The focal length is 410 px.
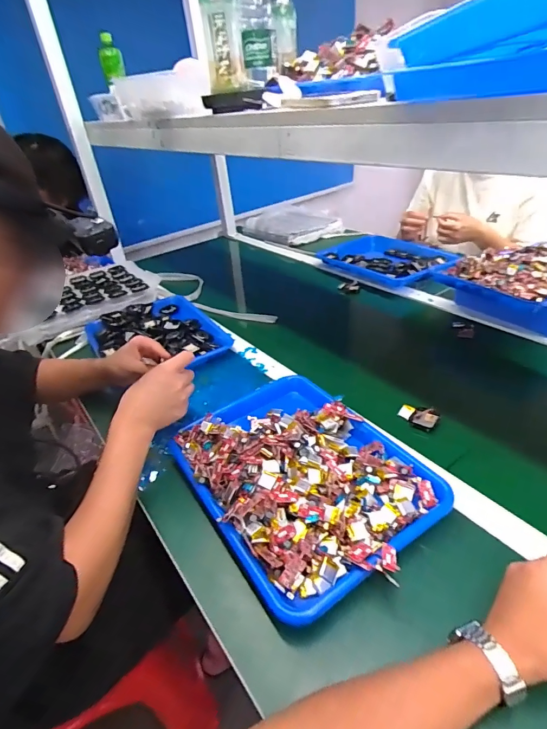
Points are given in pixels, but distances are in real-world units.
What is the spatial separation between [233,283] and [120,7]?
861 millimetres

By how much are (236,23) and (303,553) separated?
2.514ft

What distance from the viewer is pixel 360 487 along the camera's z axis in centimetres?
50.2

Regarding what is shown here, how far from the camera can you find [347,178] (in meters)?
2.193

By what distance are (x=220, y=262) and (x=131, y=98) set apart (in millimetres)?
853

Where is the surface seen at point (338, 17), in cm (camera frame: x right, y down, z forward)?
(28.9, -154.1, 181.5)

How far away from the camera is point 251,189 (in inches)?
73.34

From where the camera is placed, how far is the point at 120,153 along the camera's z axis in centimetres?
122.7

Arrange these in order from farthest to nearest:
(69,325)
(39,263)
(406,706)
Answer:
(69,325)
(39,263)
(406,706)

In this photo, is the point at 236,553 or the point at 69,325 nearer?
the point at 236,553

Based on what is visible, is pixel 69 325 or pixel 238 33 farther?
pixel 69 325

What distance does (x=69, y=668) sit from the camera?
18.17 inches

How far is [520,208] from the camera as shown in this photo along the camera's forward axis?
106.0 cm

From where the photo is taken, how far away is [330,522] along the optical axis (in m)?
0.452

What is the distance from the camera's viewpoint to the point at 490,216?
1.099 metres

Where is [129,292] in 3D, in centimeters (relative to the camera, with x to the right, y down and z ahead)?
(-35.9, -18.0, 102.3)

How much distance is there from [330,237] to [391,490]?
104.9 cm

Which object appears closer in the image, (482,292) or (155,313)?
(482,292)

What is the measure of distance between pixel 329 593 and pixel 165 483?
27.9 centimetres

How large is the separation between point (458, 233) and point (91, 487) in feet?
3.312

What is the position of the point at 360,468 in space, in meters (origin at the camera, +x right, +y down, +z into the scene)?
(0.112, 0.134, 0.530)

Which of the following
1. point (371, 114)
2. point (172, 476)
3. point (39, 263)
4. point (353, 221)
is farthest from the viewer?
point (353, 221)

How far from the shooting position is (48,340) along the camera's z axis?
35.64 inches
